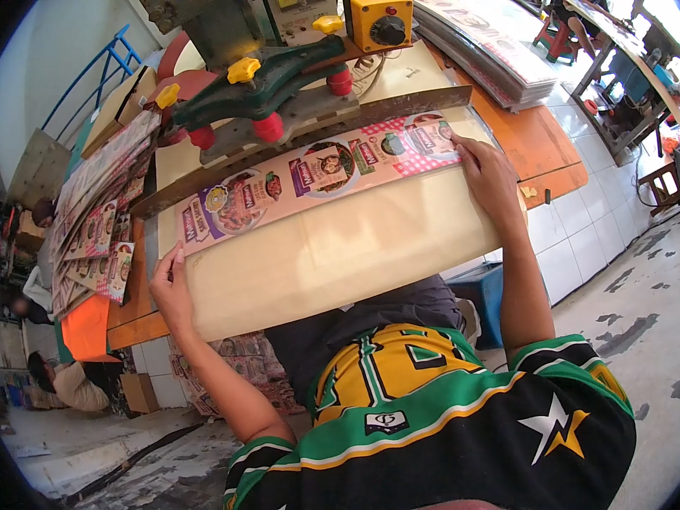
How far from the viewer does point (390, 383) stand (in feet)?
1.061

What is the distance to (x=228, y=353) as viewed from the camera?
0.972 m

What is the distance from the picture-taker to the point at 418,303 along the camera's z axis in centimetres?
49.0

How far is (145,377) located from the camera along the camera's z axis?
126.4cm

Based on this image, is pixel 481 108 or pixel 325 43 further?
pixel 481 108

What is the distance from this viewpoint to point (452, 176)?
0.388m

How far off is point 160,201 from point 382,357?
502mm

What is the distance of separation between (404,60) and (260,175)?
391 mm

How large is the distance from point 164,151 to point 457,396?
0.700 meters

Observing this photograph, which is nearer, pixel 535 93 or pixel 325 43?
pixel 325 43

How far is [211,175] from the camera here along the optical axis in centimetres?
41.3

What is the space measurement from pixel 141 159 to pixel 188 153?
0.116 metres

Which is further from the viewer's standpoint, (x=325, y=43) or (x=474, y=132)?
(x=474, y=132)

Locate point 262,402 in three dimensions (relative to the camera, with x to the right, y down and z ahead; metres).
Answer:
(-0.136, 0.251, 0.381)

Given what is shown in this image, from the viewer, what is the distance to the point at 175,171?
48.2 cm

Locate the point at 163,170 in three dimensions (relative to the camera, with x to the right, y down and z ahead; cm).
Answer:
(-40.8, -19.0, 47.7)

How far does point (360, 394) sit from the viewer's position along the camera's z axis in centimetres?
32.8

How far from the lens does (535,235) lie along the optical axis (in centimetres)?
112.8

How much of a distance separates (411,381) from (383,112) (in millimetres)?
432

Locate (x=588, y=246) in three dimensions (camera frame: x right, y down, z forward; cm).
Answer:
(152.3, -3.8, 105.3)

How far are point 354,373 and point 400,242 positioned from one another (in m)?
0.209
